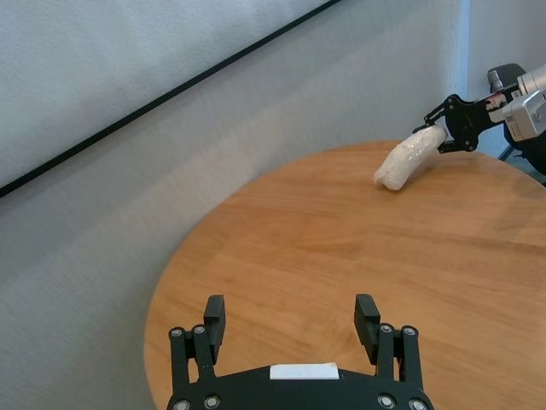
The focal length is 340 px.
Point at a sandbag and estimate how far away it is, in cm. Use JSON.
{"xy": [406, 160], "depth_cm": 51.4}
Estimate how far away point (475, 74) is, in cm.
115.9
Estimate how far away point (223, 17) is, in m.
0.60
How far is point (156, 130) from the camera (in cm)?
60.0
